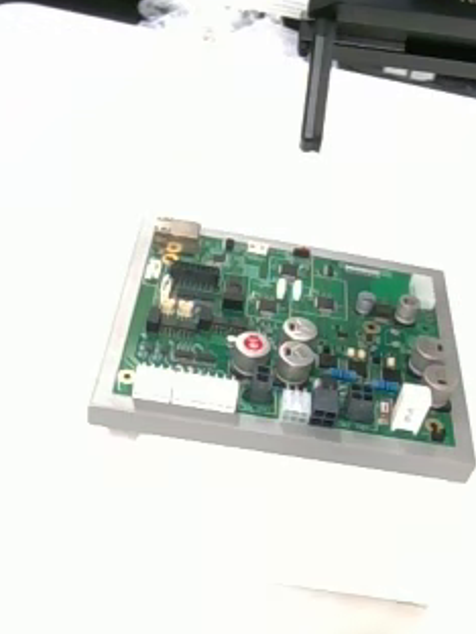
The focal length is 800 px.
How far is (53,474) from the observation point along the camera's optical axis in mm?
531

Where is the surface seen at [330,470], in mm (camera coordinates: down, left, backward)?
(82, -50, -419)

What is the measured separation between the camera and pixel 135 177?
2.665 ft

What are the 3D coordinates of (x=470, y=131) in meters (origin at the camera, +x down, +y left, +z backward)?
(-0.233, -0.295, -1.028)

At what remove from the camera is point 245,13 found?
2554 mm

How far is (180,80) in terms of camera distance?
0.981 metres

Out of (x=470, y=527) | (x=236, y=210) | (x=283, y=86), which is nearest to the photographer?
(x=470, y=527)

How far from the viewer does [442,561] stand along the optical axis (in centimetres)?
51.8

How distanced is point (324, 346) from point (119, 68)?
641 millimetres

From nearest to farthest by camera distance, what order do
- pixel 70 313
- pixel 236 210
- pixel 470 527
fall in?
pixel 470 527, pixel 70 313, pixel 236 210

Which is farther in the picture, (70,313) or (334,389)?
(70,313)

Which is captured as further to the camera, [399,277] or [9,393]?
[9,393]

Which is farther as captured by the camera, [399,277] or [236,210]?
[236,210]

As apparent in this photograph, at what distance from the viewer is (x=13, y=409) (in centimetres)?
56.8

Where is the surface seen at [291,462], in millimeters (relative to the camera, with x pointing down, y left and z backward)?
(78, -29, -417)

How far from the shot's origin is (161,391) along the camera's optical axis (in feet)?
1.305

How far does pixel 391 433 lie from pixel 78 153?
1.743ft

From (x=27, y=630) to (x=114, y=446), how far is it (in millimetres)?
128

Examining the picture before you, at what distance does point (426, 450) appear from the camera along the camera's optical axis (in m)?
0.392

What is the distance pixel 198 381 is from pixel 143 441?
0.145ft

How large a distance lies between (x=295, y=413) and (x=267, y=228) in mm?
415

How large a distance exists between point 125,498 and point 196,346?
12.6 centimetres

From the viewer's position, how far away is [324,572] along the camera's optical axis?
49.0 centimetres
